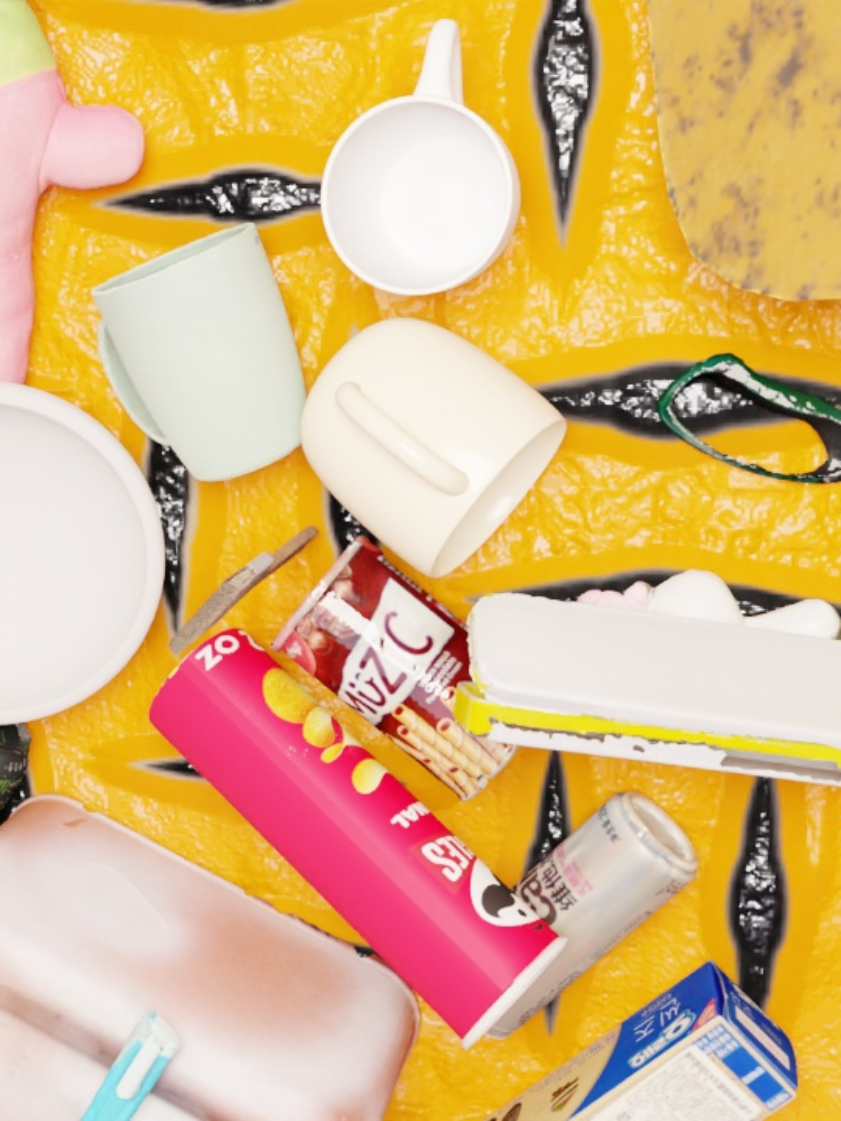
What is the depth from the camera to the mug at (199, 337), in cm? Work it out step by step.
Edges: (161, 256), (249, 474)
True span parallel to the image plane ≈ 11.4 cm
Span in pixels = sqrt((249 - 161)^2 + (474 - 256)^2) = 235 px
Focal length ≈ 1430 px
Distance = focal length * true span / span in pixels = 1430 * 11.4 / 235 = 69.4 cm
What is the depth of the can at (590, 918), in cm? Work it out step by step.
Edges: (485, 1036), (695, 852)
True span parallel to the image plane ≈ 13.8 cm
Span in pixels = sqrt((695 - 485)^2 + (1036 - 852)^2) = 279 px
Distance = focal length * true span / span in pixels = 1430 * 13.8 / 279 = 70.7 cm
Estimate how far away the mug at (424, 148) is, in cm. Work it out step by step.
Edges: (440, 18), (440, 292)
True span parallel to the image plane ≈ 12.1 cm
Span in pixels = 292 - 18 = 274 px
Distance = focal length * true span / span in pixels = 1430 * 12.1 / 274 = 63.1 cm
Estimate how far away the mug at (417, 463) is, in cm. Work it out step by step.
Edges: (330, 359), (513, 510)
True span parallel to the image plane ≈ 10.7 cm
Span in pixels = sqrt((513 - 330)^2 + (510 - 359)^2) = 237 px
Distance = focal length * true span / span in pixels = 1430 * 10.7 / 237 = 64.6 cm
